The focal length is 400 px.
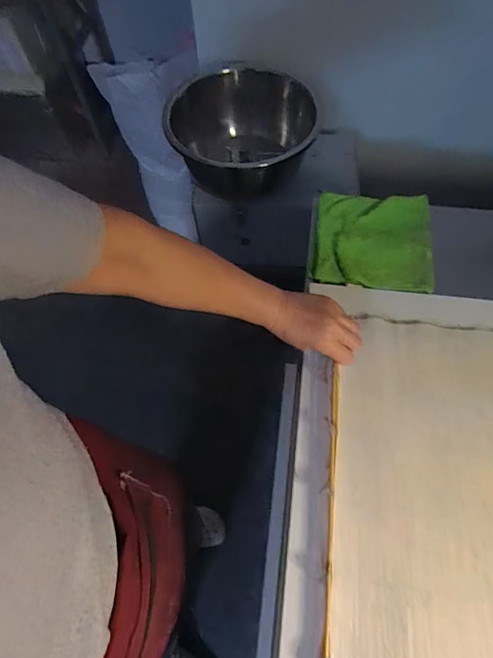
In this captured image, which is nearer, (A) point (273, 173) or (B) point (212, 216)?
(A) point (273, 173)

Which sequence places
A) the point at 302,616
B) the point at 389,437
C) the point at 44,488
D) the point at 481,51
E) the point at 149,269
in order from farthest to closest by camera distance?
the point at 481,51, the point at 389,437, the point at 302,616, the point at 149,269, the point at 44,488

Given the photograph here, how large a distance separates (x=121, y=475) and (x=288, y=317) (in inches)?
10.36

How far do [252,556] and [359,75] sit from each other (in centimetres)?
148.2

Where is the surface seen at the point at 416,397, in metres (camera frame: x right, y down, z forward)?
(0.234, 0.094, 0.554)

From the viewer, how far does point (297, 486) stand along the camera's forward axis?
50.9 cm

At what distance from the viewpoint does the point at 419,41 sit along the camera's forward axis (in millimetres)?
1075

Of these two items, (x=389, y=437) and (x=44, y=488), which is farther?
(x=389, y=437)

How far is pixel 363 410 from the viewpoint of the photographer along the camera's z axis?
53.3 cm

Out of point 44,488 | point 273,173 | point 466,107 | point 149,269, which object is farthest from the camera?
point 466,107

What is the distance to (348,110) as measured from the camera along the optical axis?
4.305 feet

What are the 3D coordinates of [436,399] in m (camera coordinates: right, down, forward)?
(0.262, 0.097, 0.555)

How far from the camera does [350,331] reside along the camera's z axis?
0.527 m

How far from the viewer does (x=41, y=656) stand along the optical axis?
204 mm

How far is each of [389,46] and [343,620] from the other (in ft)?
4.261

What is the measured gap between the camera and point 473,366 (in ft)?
1.894

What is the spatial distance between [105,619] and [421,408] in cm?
44.2

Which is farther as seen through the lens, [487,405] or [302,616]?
[487,405]

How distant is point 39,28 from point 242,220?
113.6 cm

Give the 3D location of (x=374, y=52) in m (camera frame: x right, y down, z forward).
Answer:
(0.346, -0.750, 1.085)

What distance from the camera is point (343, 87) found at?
1225 mm

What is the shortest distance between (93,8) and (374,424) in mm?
2194

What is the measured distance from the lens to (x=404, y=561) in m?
0.469
